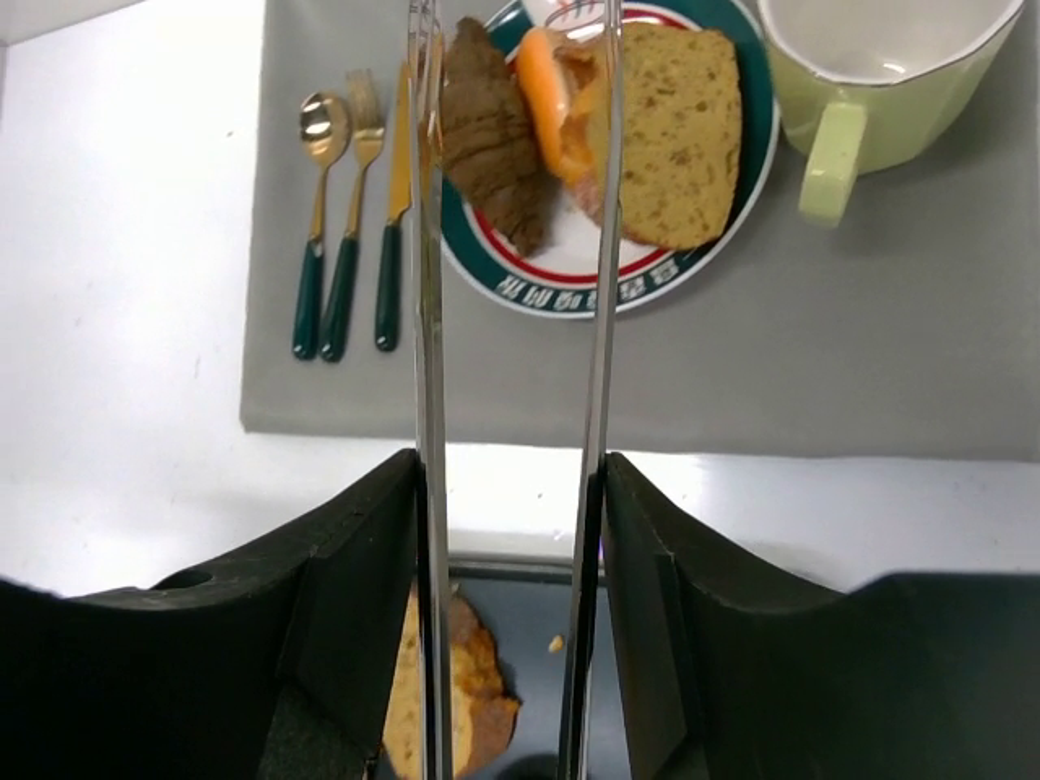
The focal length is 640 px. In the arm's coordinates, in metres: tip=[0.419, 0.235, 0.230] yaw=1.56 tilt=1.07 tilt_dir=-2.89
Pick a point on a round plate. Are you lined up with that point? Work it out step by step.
Round plate: pixel (561, 293)
Going straight down, the gripper lands at: (690, 472)
Gap right in the picture ≈ -0.061 m
Gap up in the picture ≈ 0.096 m
Picture right, in the arm's axes = (cos(yaw), sin(yaw)) = (cos(1.56), sin(1.56)) = (0.011, 1.000)
Picture up, in the arm's axes = (-sin(yaw), cos(yaw)) = (-1.000, 0.011)
Move = gap right × picture right + gap up × picture up = -0.061 × (0.011, 1.000) + 0.096 × (-1.000, 0.011) = (-0.097, -0.060) m
Target = tip + move = (0.419, 0.235) + (-0.097, -0.060) = (0.322, 0.175) m
Length of the move = √((-0.097)² + (-0.060)²) = 0.114 m
Lined up (within 0.02 m)? 0.114 ≥ 0.02, so no
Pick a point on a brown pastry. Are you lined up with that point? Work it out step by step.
Brown pastry: pixel (489, 137)
Going straight down, the gripper lands at: (690, 472)
Gap right in the picture ≈ -0.081 m
Gap up in the picture ≈ 0.169 m
Picture right, in the arm's axes = (cos(yaw), sin(yaw)) = (cos(1.56), sin(1.56)) = (0.011, 1.000)
Picture up, in the arm's axes = (-sin(yaw), cos(yaw)) = (-1.000, 0.011)
Move = gap right × picture right + gap up × picture up = -0.081 × (0.011, 1.000) + 0.169 × (-1.000, 0.011) = (-0.170, -0.079) m
Target = tip + move = (0.419, 0.235) + (-0.170, -0.079) = (0.249, 0.156) m
Length of the move = √((-0.170)² + (-0.079)²) = 0.187 m
Lined up (within 0.02 m)? 0.187 ≥ 0.02, so no
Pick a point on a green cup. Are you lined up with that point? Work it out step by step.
Green cup: pixel (878, 83)
Going straight down, the gripper lands at: (690, 472)
Gap right in the picture ≈ 0.091 m
Gap up in the picture ≈ 0.127 m
Picture right, in the arm's axes = (cos(yaw), sin(yaw)) = (cos(1.56), sin(1.56)) = (0.011, 1.000)
Picture up, in the arm's axes = (-sin(yaw), cos(yaw)) = (-1.000, 0.011)
Move = gap right × picture right + gap up × picture up = 0.091 × (0.011, 1.000) + 0.127 × (-1.000, 0.011) = (-0.126, 0.092) m
Target = tip + move = (0.419, 0.235) + (-0.126, 0.092) = (0.293, 0.327) m
Length of the move = √((-0.126)² + 0.092²) = 0.156 m
Lined up (within 0.02 m)? 0.156 ≥ 0.02, so no
